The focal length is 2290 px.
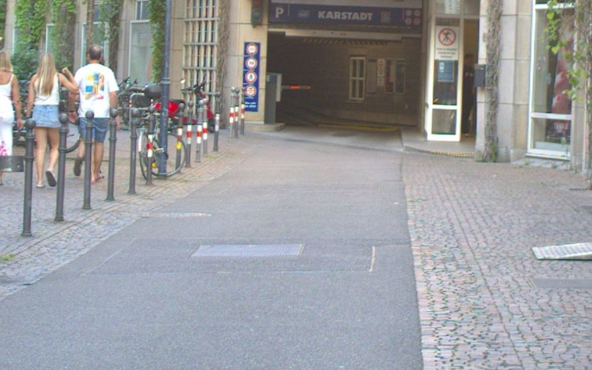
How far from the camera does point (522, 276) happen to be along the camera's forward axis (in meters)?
16.9

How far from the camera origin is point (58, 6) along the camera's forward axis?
73.0 meters

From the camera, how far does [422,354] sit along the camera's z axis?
12180mm

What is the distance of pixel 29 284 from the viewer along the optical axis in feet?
54.6

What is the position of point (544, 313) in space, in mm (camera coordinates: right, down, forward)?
(1555, 798, 14449)

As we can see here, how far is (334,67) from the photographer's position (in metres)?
63.3

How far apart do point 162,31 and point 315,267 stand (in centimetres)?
4549

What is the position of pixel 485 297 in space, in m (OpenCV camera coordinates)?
(1.26, 0.74, 15.37)

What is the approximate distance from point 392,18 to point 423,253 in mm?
34897

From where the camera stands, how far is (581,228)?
21855mm

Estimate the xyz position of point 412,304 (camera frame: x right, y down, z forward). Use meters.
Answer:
(0.75, 0.76, 14.77)

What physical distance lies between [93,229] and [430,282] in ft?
20.1

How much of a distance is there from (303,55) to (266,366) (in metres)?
54.5

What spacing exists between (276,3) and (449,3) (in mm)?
4652

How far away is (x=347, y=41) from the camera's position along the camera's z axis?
62565mm

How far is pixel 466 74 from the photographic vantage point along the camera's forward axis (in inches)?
1799

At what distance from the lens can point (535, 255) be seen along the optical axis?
1877 centimetres
